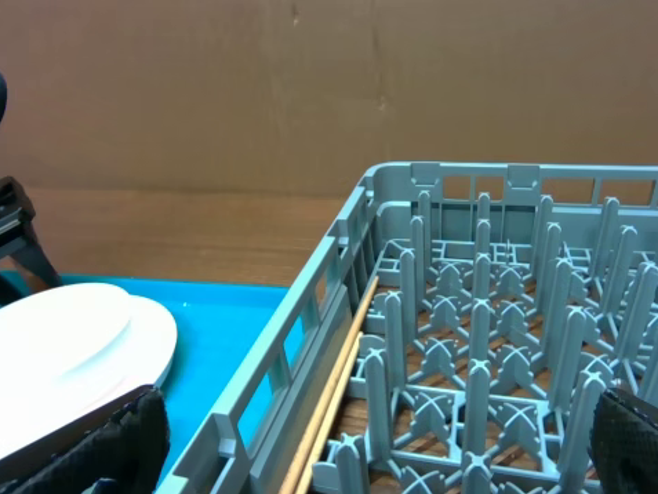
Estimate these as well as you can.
TCP correction for the wooden stick at (324, 411) ... left 3 centimetres / down 14 centimetres
measured fingertip distance to the dish rack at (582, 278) ... 38 centimetres
the wooden stick at (324, 411) z-depth ... 28 centimetres
